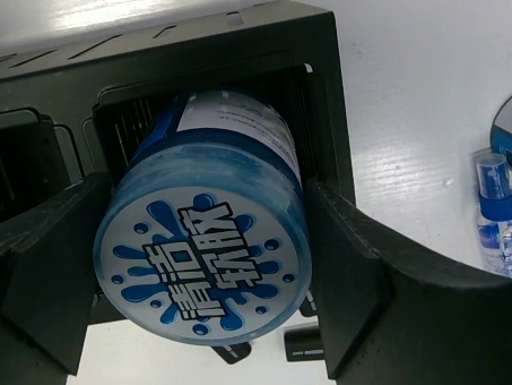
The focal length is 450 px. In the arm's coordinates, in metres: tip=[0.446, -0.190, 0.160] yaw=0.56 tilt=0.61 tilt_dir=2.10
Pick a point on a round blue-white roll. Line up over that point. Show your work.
Round blue-white roll: at (201, 253)
Where the gripper would land: (205, 187)
Offset right in the picture ≈ 0.000 m
Offset up in the picture ≈ -0.005 m
Picture right, in the arm's axes = (cos(yaw), sin(yaw)) = (cos(0.56), sin(0.56)) = (0.847, 0.531)
Picture up, in the arm's axes = (-sin(yaw), cos(yaw)) = (-0.531, 0.847)
Move = offset right * picture right + offset up * picture up = 0.000 * (0.847, 0.531) + (-0.005) * (-0.531, 0.847) = (0.003, -0.004) m
Goal = tip + move = (0.446, -0.190) + (0.003, -0.004) = (0.449, -0.194) m
Distance to move = sqrt(0.003^2 + (-0.004)^2) = 0.005 m
Lined up already (within 0.02 m)? 0.005 < 0.02, so yes
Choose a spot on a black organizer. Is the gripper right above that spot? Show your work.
Black organizer: at (201, 49)
Where the gripper would land: (205, 187)
Offset right in the picture ≈ -0.001 m
Offset up in the picture ≈ 0.045 m
Picture right, in the arm's axes = (cos(yaw), sin(yaw)) = (cos(0.56), sin(0.56)) = (0.847, 0.531)
Picture up, in the arm's axes = (-sin(yaw), cos(yaw)) = (-0.531, 0.847)
Move = offset right * picture right + offset up * picture up = -0.001 * (0.847, 0.531) + 0.045 * (-0.531, 0.847) = (-0.025, 0.038) m
Goal = tip + move = (0.446, -0.190) + (-0.025, 0.038) = (0.421, -0.152) m
Distance to move = sqrt((-0.025)^2 + 0.038^2) = 0.045 m
Lined up (within 0.02 m)? 0.045 >= 0.02, so no
